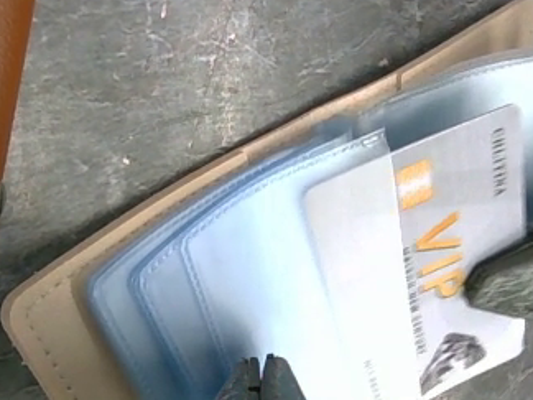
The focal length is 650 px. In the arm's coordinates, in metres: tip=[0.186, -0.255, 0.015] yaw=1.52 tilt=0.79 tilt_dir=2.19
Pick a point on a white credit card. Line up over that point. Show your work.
White credit card: pixel (431, 283)
Going straight down, the gripper lands at: (234, 362)
Gap right in the image ≈ 0.050 m
Gap up in the image ≈ 0.013 m
Image right, in the arm's axes = (cos(yaw), sin(yaw)) = (cos(1.52), sin(1.52)) = (0.051, 0.999)
Image up, in the arm's axes = (-sin(yaw), cos(yaw)) = (-0.999, 0.051)
Move = gap right · image right + gap up · image up = 0.050 · (0.051, 0.999) + 0.013 · (-0.999, 0.051) = (-0.010, 0.051) m
Target = tip + move = (0.186, -0.255) + (-0.010, 0.051) = (0.176, -0.204) m
Length of the move = √((-0.010)² + 0.051²) = 0.052 m
Lined up already (within 0.02 m)? 0.052 ≥ 0.02, so no
